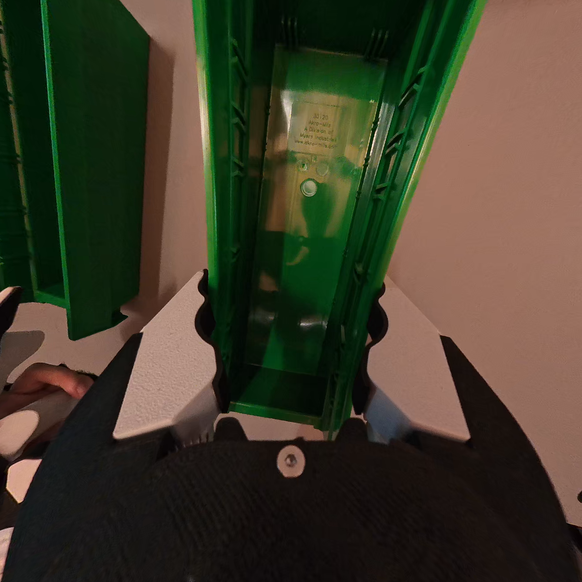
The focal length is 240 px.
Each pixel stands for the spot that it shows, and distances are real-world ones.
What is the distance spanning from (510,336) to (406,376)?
0.962 ft

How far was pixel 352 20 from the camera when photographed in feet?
0.431

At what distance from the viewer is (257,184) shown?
6.64 inches

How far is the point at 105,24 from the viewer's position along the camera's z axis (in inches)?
6.95

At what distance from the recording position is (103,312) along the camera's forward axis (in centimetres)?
25.5

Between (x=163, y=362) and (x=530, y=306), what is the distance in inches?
13.68

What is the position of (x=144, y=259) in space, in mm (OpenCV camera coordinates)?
(-180, -38, 299)

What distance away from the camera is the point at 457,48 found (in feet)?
0.275

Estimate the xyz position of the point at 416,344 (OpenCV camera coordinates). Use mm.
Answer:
(42, 18, 82)

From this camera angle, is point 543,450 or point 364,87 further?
point 543,450

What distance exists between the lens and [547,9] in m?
0.184

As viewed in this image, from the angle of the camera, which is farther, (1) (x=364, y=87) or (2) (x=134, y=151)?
(2) (x=134, y=151)

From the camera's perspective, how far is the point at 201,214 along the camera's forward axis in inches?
10.70

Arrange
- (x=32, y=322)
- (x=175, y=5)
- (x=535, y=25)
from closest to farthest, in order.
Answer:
(x=535, y=25) < (x=175, y=5) < (x=32, y=322)

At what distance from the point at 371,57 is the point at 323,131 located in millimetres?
47

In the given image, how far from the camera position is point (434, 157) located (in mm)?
226

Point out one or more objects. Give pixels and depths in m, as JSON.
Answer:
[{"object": "lone bin", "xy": [94, 157], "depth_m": 0.197}, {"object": "inner bin", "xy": [315, 205], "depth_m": 0.176}]

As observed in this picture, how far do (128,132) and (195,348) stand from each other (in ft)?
0.821
